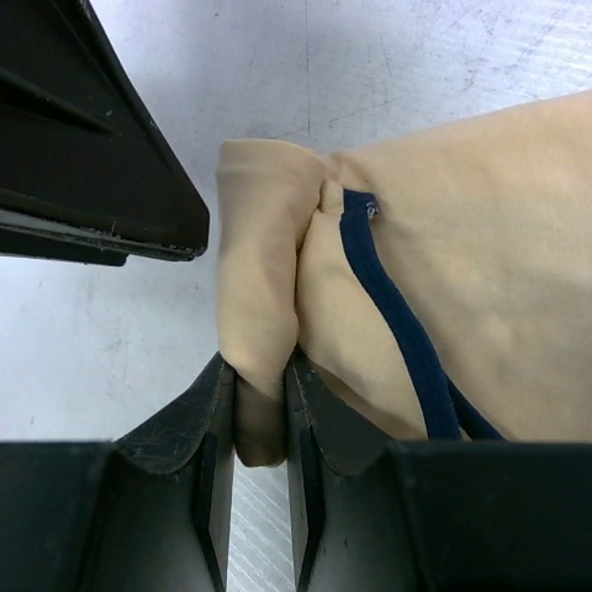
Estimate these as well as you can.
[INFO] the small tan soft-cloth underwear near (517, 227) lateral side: Right
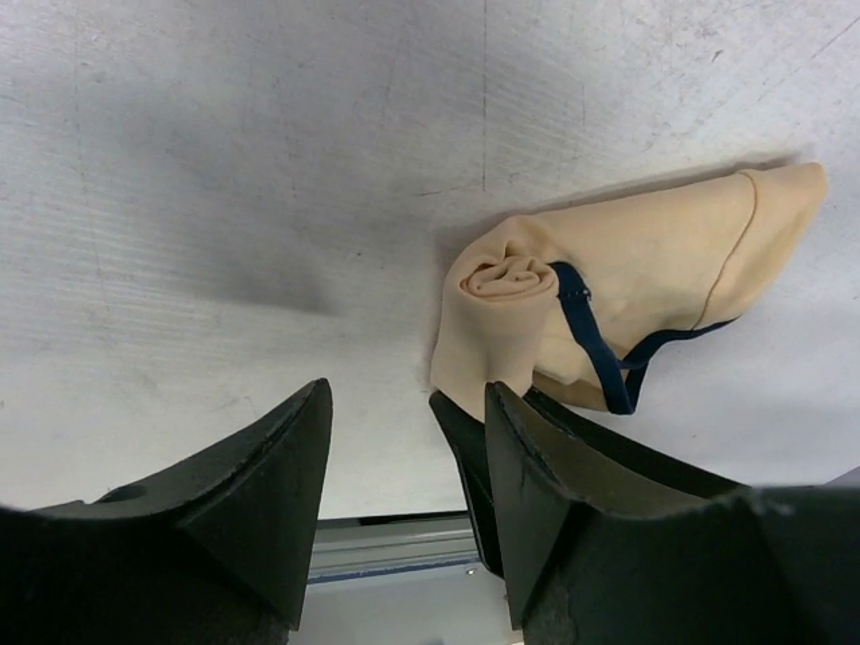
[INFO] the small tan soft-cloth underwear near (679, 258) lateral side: Right
